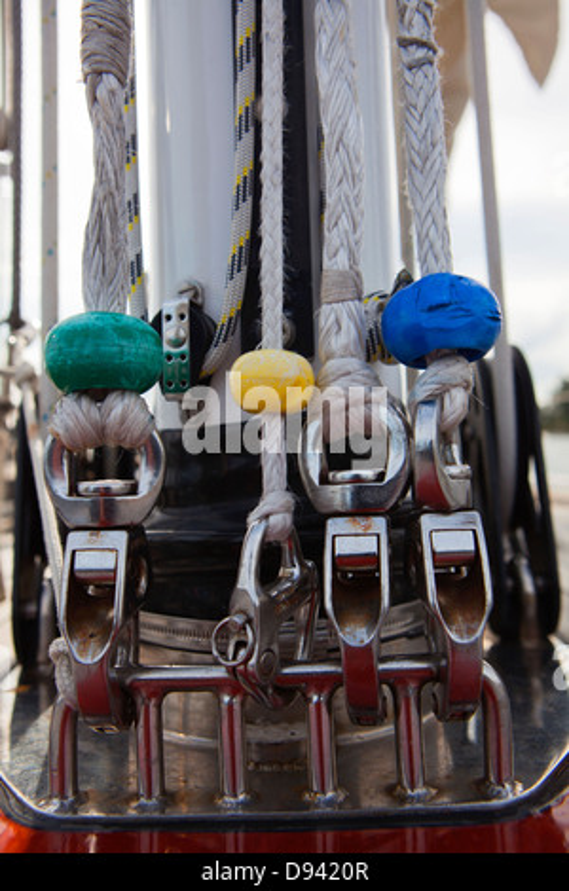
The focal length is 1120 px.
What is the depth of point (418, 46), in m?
0.48
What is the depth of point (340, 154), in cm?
46.4
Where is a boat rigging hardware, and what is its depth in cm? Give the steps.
Pixel: (359, 607)
Opposite edges: (353, 518), (365, 725)
Span in pixels = sqrt((365 - 353)^2 + (725 - 518)^2) = 207 px
Actual span: about 8.0 cm
Depth = focal length * actual span / span in pixels = 1120 * 8.0 / 207 = 43.3 cm
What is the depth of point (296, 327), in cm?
57.2
